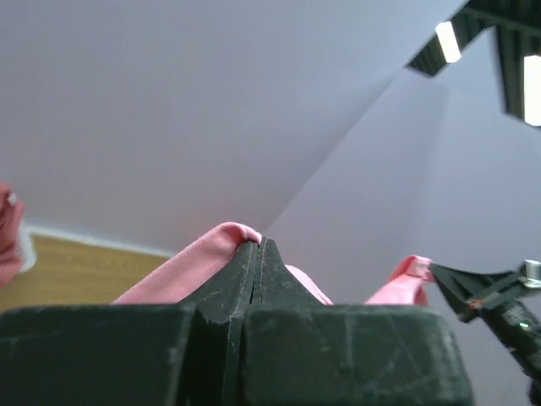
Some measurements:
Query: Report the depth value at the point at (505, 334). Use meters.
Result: 0.460 m.
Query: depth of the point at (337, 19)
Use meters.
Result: 0.782 m.
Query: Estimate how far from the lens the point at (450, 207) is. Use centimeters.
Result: 86.2 cm.
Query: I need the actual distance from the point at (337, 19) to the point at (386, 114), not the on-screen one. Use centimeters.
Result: 34.8 cm.
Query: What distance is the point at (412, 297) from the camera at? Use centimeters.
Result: 49.0 cm.
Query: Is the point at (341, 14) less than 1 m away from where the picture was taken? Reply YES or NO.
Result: YES.
